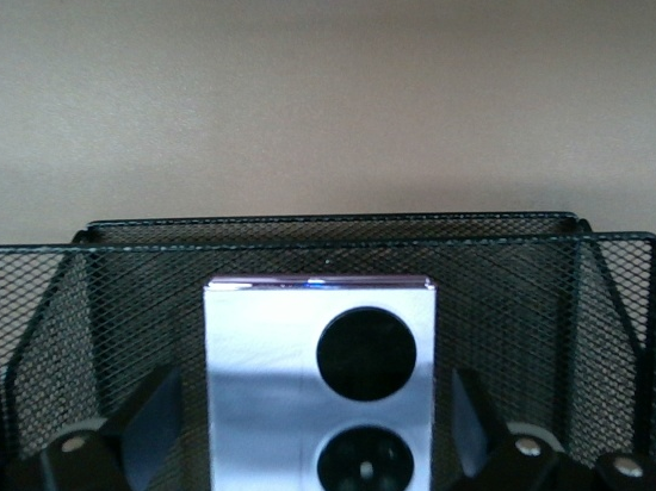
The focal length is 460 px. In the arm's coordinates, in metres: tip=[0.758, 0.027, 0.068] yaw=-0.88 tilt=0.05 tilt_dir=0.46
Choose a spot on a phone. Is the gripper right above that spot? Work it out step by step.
Phone: pixel (319, 384)
Spot straight below the gripper: (320, 379)
Offset right in the picture ≈ -0.001 m
Offset up in the picture ≈ 0.006 m
Picture right, in the arm's axes = (cos(yaw), sin(yaw)) = (cos(-0.88), sin(-0.88)) = (0.637, -0.771)
Picture up, in the arm's axes = (-sin(yaw), cos(yaw)) = (0.771, 0.637)
Move = offset right × picture right + offset up × picture up = -0.001 × (0.637, -0.771) + 0.006 × (0.771, 0.637) = (0.004, 0.005) m
New position = tip + move = (0.758, 0.027) + (0.004, 0.005) = (0.762, 0.032) m
Distance to move = √(0.004² + 0.005²) = 0.006 m
Lined up (within 0.02 m)? 0.006 < 0.02, so yes
